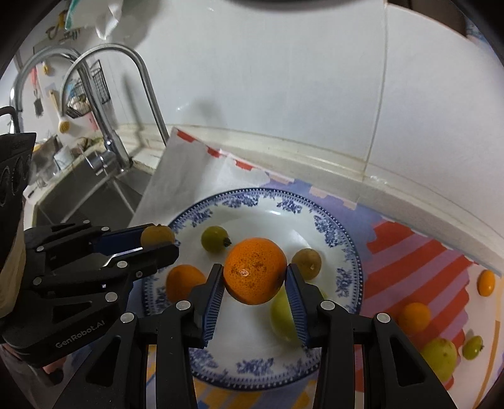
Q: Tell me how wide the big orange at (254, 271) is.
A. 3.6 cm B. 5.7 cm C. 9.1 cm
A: A
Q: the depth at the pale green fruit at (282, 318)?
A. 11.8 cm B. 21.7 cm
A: A
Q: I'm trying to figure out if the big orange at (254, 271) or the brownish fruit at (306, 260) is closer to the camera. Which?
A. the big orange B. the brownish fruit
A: A
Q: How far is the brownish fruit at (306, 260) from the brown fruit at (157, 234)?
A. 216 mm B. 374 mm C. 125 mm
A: C
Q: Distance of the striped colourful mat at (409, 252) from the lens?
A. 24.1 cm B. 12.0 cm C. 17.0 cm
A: C
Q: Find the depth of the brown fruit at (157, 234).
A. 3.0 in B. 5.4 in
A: B
